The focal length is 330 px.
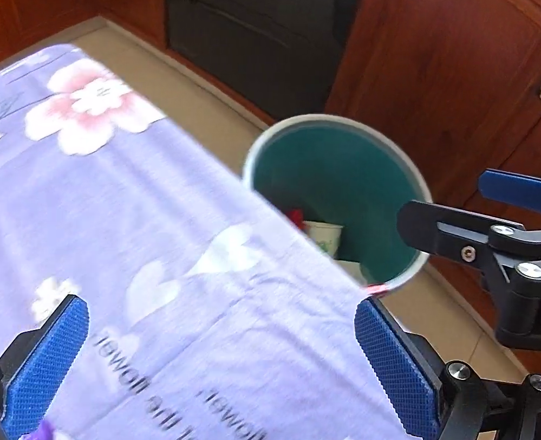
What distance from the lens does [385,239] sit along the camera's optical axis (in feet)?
1.552

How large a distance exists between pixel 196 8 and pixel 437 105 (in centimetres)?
66.9

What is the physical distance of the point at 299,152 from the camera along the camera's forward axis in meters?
0.445

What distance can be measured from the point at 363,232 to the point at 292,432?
0.380 meters

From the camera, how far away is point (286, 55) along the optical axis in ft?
2.271

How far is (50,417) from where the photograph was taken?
154 mm

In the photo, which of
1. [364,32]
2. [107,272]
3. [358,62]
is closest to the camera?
[107,272]

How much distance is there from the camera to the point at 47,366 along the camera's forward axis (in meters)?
0.071

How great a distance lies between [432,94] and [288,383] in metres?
0.530

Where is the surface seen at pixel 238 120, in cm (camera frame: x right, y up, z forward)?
(-9.5, 30.2, 98.0)

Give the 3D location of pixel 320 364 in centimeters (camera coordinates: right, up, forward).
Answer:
(3.7, -9.8, 21.3)

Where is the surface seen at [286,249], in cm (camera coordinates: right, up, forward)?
(1.2, -2.2, 25.2)

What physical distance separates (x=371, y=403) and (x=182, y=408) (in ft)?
0.424

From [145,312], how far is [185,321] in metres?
0.028

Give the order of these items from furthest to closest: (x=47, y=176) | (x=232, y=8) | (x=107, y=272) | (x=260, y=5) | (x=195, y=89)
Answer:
(x=195, y=89) > (x=232, y=8) > (x=260, y=5) > (x=47, y=176) > (x=107, y=272)

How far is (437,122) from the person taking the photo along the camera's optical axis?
54.1 centimetres

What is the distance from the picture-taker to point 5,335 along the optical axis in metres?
0.172

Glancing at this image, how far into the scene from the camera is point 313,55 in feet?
2.101

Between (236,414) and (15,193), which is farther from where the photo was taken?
(15,193)

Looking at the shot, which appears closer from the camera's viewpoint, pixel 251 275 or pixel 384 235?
pixel 251 275

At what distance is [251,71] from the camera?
806mm

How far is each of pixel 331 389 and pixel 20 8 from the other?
4.715 feet
